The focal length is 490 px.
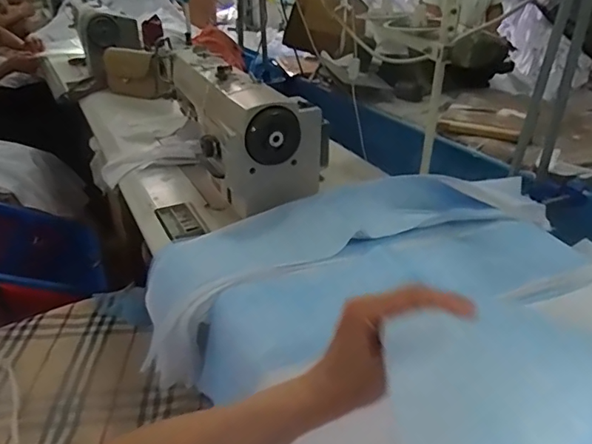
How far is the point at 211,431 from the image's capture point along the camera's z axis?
1.141 feet

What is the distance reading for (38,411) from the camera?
36.43 inches

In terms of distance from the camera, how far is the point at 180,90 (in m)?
1.151

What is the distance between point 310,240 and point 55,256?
1155 mm

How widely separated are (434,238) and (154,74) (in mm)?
1061

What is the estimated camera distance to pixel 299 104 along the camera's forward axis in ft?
2.741

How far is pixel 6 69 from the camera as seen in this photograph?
1.897 metres

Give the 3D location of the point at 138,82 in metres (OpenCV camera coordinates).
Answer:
(-0.488, -0.433, 1.531)

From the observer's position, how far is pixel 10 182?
1642 millimetres

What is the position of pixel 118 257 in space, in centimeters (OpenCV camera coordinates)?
(-66.8, 13.2, 185.1)

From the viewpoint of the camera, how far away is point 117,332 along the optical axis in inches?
42.82

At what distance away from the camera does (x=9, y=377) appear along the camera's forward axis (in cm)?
95.2

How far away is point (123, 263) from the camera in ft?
6.087

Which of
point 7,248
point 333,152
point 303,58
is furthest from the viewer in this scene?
point 303,58

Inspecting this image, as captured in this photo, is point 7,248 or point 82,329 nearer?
point 82,329

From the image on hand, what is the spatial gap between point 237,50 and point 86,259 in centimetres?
84.6

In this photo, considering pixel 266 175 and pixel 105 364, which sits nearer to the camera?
pixel 266 175

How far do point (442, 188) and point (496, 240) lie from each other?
0.506 feet

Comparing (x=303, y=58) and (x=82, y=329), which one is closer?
(x=82, y=329)

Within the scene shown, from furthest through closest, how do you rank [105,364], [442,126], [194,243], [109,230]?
[109,230], [442,126], [105,364], [194,243]

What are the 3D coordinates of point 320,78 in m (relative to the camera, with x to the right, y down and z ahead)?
(0.087, -0.515, 1.775)

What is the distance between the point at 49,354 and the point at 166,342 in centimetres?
49.2

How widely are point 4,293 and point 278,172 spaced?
827 millimetres
